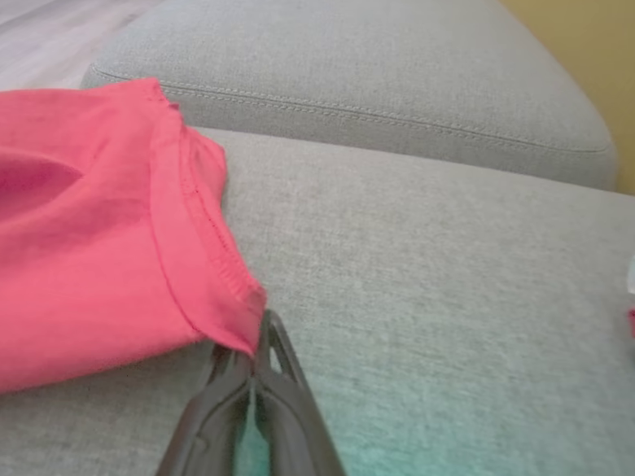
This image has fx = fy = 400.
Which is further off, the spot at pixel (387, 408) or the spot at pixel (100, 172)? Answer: the spot at pixel (100, 172)
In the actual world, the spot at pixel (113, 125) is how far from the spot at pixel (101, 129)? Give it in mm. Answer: about 5 mm
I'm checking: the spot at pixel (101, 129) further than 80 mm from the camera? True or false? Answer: true
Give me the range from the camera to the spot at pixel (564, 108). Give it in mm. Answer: about 424 mm
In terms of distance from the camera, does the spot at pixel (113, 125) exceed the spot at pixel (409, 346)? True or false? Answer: true
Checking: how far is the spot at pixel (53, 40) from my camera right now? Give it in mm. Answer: about 1341 mm
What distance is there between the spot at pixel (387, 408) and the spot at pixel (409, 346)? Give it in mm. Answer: about 24 mm
